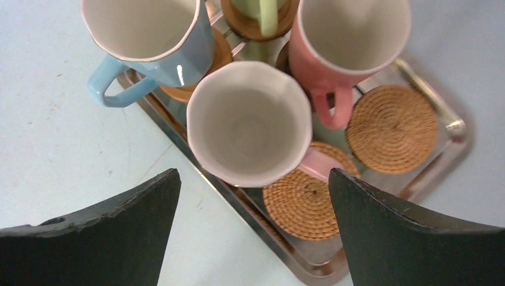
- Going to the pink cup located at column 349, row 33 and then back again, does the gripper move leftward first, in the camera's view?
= no
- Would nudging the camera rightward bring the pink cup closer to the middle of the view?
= yes
